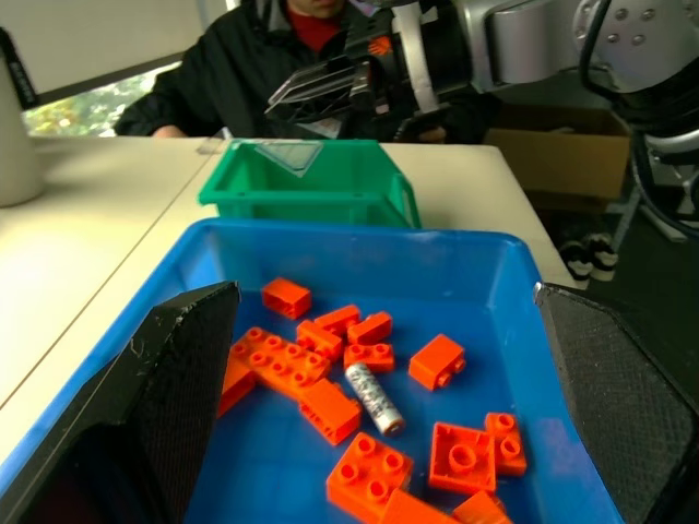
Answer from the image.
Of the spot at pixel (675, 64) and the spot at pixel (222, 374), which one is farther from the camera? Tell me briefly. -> The farther one is the spot at pixel (675, 64).
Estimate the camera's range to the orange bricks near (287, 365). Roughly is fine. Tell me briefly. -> About 0.26 meters from the camera.
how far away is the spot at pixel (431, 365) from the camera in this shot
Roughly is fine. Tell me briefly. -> Its depth is about 0.26 meters.
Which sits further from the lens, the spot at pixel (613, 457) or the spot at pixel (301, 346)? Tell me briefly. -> The spot at pixel (301, 346), I'd say.
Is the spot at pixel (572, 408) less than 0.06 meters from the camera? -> No.
